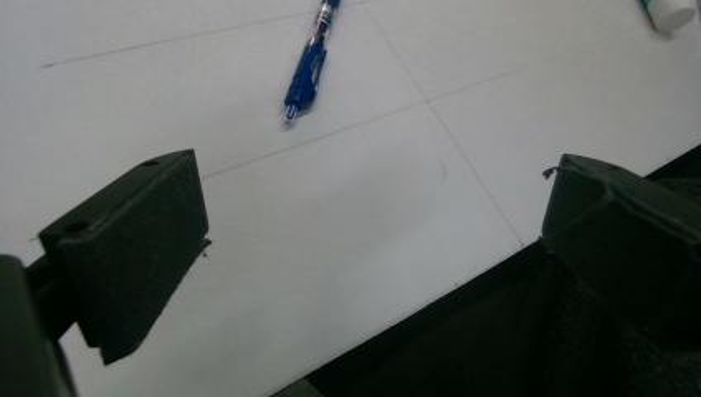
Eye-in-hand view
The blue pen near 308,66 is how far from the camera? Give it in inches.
Approx. 8.4in.

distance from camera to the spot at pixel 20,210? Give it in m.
Approx. 0.159m.

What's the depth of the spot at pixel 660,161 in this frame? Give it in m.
Approx. 0.256m.

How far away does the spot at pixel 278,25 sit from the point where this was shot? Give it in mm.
Approx. 234mm.

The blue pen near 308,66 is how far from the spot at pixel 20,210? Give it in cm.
Approx. 15.7cm.

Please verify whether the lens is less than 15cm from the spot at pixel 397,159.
No.

